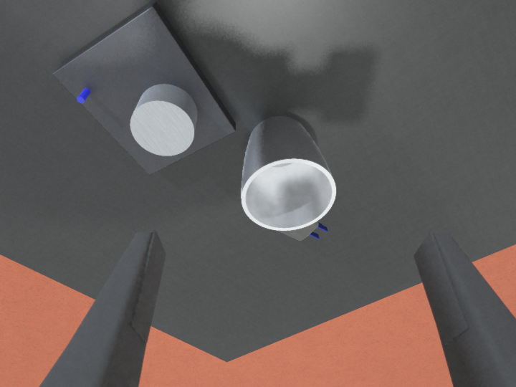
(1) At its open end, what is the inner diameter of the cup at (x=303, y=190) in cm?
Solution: 6.2 centimetres.
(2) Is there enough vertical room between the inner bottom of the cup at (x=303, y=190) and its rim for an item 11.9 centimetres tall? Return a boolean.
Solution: False
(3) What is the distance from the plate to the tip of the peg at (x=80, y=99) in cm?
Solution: 1.4 centimetres.
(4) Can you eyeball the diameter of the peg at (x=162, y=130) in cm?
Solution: 4.4 centimetres.
